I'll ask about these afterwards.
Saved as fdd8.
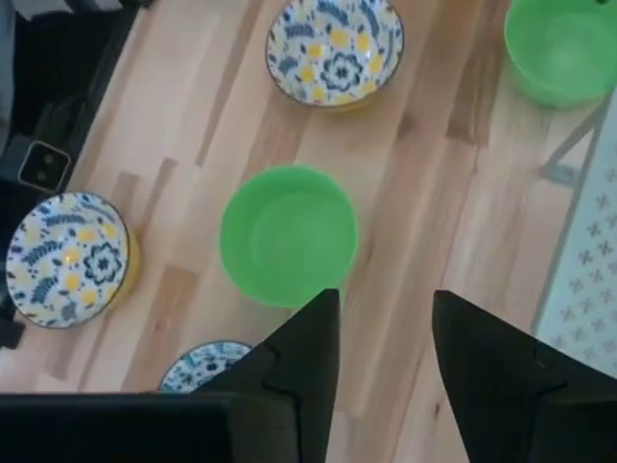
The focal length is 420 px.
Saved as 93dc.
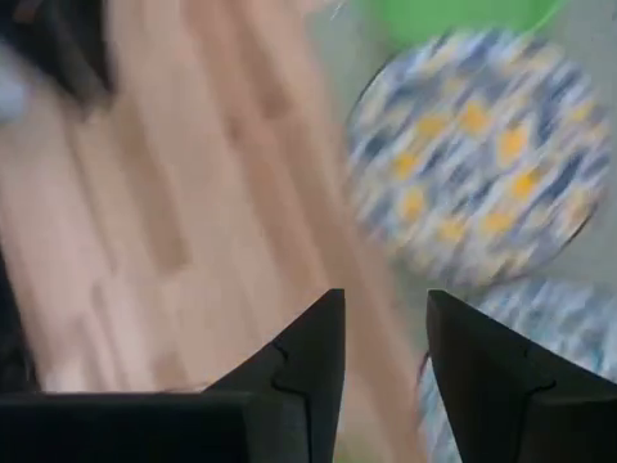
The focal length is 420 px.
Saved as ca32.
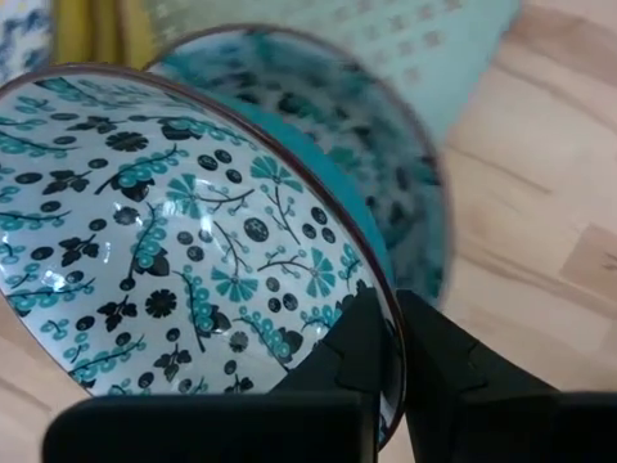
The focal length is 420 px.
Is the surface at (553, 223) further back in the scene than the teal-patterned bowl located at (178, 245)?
Yes.
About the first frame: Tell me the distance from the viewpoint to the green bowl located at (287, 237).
About 39.2 centimeters.
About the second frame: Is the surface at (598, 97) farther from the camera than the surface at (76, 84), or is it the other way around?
The surface at (598, 97).
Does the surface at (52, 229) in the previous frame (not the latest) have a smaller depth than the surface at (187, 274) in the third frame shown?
No.
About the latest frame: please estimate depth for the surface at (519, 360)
About 30.7 centimeters.
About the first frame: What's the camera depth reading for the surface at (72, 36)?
About 49.5 centimeters.
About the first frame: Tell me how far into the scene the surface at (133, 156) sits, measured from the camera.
About 44.9 centimeters.
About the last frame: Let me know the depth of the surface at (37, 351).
About 45.5 centimeters.
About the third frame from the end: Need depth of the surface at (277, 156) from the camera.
About 41.2 centimeters.
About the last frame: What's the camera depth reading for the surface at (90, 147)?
About 13.7 centimeters.
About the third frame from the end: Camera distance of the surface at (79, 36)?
About 49.3 centimeters.
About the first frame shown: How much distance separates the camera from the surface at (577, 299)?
About 20.7 centimeters.
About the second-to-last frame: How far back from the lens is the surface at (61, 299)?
About 51.2 centimeters.
